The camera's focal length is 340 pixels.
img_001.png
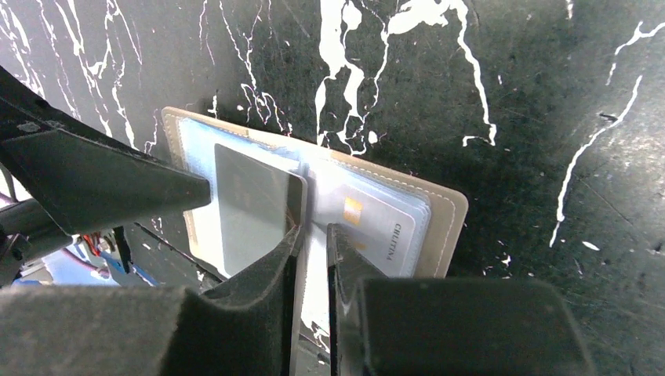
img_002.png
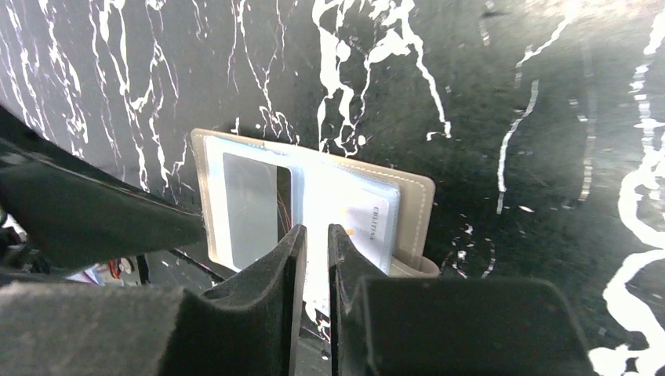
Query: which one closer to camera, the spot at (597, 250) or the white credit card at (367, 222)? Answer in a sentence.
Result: The spot at (597, 250) is closer.
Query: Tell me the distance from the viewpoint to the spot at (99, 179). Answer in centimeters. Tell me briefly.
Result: 14.9 cm.
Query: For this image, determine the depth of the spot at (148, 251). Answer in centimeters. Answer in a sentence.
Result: It's roughly 16.9 cm from the lens.
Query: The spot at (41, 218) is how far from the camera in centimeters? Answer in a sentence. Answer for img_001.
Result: The depth is 17.8 cm.
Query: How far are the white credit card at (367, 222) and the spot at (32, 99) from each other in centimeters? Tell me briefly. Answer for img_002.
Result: Straight line: 45.9 cm.
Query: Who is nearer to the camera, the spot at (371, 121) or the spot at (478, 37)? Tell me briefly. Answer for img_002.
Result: Should be the spot at (478, 37).
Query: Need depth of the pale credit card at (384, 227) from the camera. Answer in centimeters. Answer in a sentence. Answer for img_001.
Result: The pale credit card at (384, 227) sits about 13.5 cm away.
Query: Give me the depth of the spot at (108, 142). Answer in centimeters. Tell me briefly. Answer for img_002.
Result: 32.5 cm.
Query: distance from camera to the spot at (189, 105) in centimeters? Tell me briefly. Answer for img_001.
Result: Maybe 18.7 cm.
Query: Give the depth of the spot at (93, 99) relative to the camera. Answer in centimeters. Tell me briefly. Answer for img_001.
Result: Approximately 24.7 cm.
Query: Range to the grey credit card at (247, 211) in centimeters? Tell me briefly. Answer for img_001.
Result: Maybe 17.4 cm.
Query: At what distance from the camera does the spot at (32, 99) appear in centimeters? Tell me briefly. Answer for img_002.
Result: Around 40.3 cm.
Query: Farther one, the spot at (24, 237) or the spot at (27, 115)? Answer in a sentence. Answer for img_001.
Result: The spot at (24, 237) is farther.
